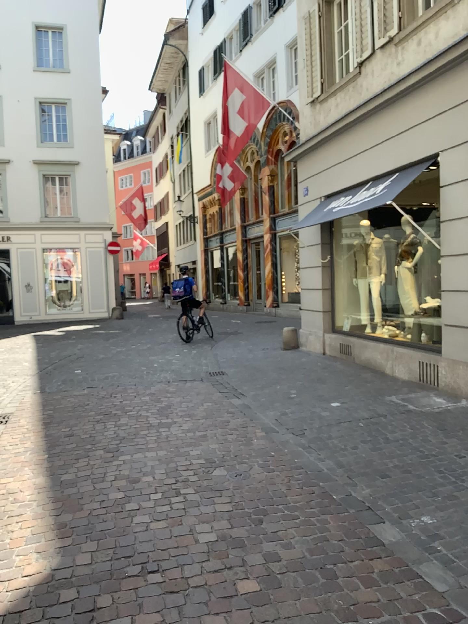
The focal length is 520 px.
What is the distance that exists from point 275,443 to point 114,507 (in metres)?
1.73

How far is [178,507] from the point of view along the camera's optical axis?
3.47 meters

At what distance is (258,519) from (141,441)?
6.30 feet

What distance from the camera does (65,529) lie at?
322cm

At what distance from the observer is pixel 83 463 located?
438 centimetres

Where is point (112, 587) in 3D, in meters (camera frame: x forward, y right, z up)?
(2.61, -0.61, -1.39)

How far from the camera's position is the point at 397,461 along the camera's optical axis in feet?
13.9

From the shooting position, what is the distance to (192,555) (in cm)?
287

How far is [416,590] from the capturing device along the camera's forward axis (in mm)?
2568

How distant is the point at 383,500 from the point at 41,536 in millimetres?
2219

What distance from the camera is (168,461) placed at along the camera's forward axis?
4.36 meters

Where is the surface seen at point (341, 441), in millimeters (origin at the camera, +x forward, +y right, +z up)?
(4738, 965, -1190)

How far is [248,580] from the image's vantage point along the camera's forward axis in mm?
2645

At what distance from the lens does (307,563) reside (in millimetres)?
2801

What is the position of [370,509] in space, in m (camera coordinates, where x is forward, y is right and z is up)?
(3.43, 0.89, -1.31)
